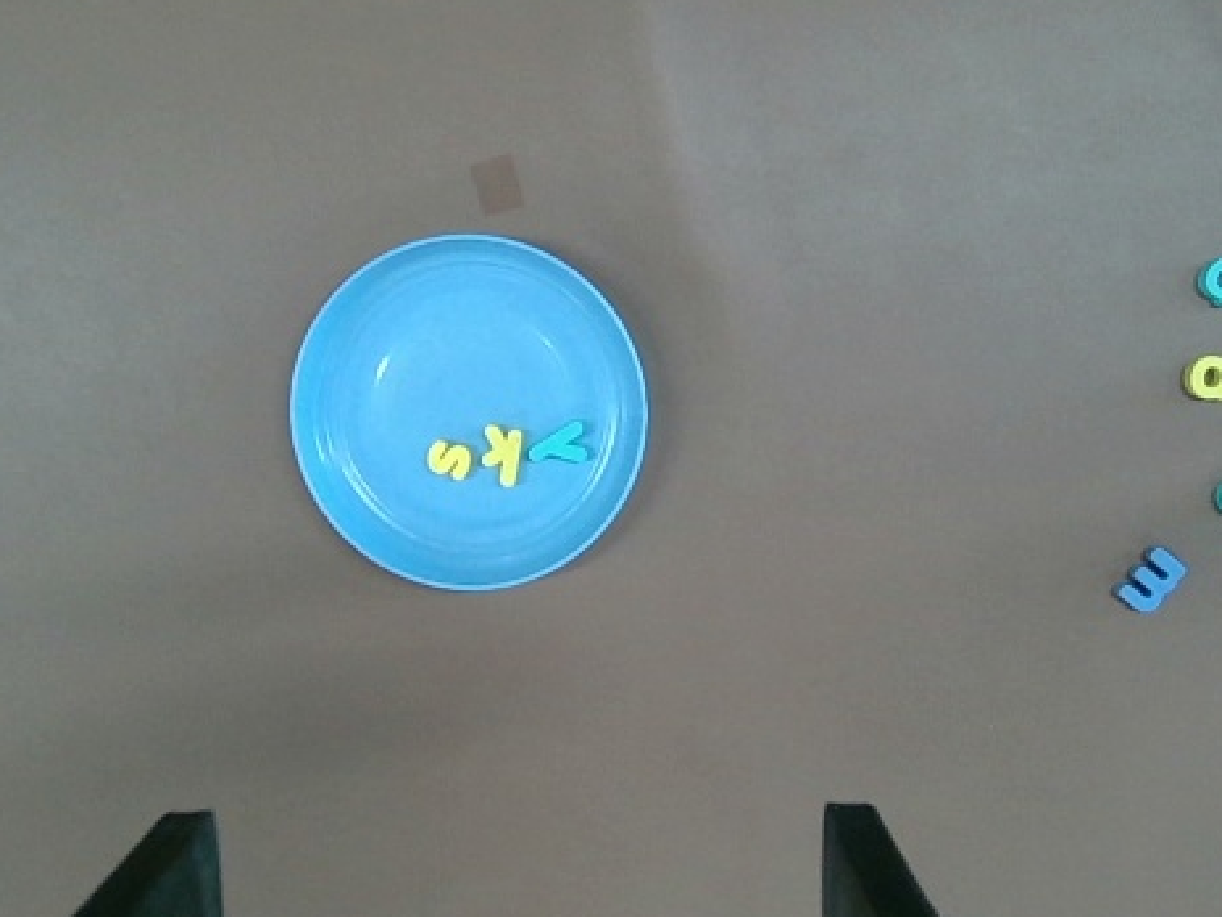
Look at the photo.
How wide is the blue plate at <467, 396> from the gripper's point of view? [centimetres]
About 19.8 cm
